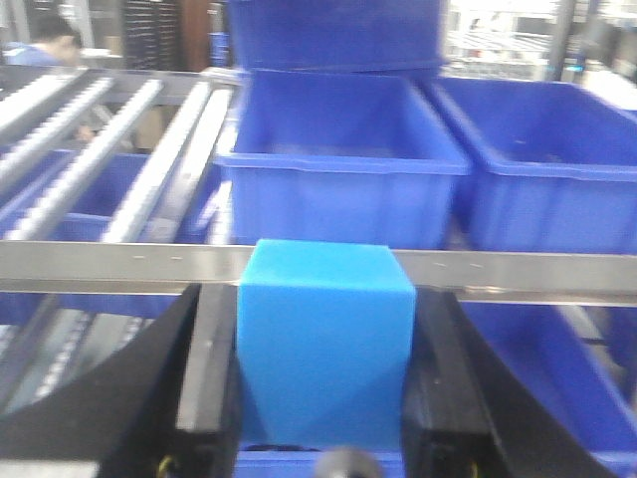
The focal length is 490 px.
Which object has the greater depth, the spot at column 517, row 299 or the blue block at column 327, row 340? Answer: Farther: the spot at column 517, row 299
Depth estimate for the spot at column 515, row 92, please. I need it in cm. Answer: It's 122.0 centimetres away.
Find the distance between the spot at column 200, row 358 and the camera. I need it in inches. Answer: 3.7 inches.
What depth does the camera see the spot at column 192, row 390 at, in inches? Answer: 3.5 inches from the camera.
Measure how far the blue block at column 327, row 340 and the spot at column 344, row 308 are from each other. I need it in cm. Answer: approx 0.8 centimetres
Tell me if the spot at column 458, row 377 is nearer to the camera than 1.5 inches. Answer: no
